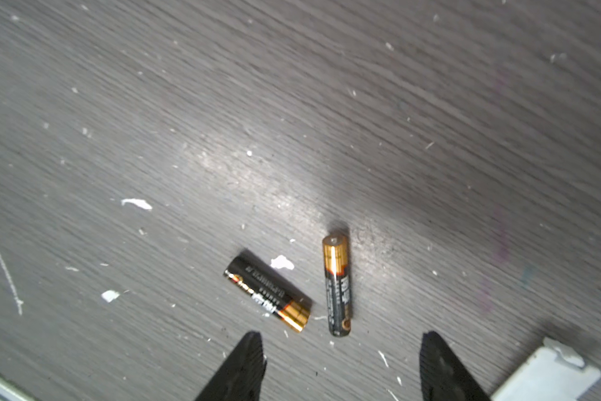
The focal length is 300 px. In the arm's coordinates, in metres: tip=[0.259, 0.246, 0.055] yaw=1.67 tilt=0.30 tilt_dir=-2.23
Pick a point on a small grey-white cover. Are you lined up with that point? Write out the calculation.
Small grey-white cover: at (545, 383)
Spot straight below the gripper: (361, 267)
Error right in the picture ~ 0.077 m
Error up in the picture ~ -0.038 m
Picture right, in the arm's axes = (cos(yaw), sin(yaw)) = (cos(1.67), sin(1.67)) = (-0.099, 0.995)
Picture up, in the arm's axes = (-sin(yaw), cos(yaw)) = (-0.995, -0.099)
Move = error right * picture right + error up * picture up = 0.077 * (-0.099, 0.995) + (-0.038) * (-0.995, -0.099) = (0.030, 0.080) m
Goal = tip + move = (0.259, 0.246) + (0.030, 0.080) = (0.289, 0.326) m
Length of the move = sqrt(0.030**2 + 0.080**2) = 0.085 m
Lined up (within 0.02 m)? 0.085 >= 0.02, so no
